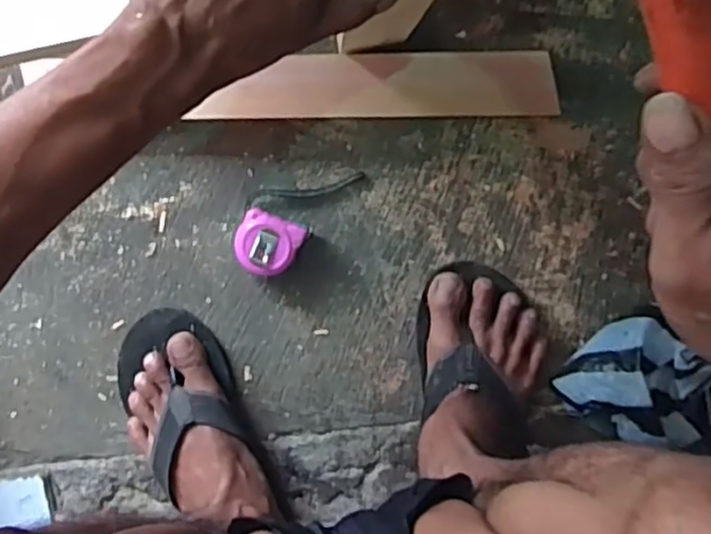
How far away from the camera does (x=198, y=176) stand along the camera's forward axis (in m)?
0.642

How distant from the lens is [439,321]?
2.129ft

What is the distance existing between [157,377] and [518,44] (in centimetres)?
45.6

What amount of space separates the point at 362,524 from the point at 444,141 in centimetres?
34.4

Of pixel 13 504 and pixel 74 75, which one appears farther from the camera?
pixel 13 504

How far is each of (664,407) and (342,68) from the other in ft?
1.330

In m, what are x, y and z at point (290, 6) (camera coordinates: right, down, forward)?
(-0.033, -0.132, 0.343)

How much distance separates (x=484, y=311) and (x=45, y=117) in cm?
45.7

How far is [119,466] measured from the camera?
0.693 metres

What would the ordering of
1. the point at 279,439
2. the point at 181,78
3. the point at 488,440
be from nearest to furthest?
the point at 181,78, the point at 488,440, the point at 279,439

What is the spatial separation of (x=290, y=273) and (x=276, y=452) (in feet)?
0.602

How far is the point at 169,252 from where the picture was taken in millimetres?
653

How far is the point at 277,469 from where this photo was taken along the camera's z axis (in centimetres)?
69.8

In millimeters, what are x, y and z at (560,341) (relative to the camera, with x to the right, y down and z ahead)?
(191, 70, 686)

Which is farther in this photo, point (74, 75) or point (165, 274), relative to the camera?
point (165, 274)

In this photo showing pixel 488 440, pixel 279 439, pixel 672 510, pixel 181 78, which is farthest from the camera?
pixel 279 439

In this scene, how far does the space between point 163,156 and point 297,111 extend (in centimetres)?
13.6

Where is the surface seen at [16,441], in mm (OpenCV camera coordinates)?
(-350, 181, 681)

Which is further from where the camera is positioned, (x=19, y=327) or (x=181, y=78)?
(x=19, y=327)

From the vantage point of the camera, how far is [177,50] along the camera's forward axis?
31.9cm

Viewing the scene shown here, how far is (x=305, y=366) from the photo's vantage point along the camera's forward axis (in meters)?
0.683

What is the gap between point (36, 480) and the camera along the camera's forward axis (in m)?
0.678

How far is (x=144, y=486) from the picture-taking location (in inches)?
27.35
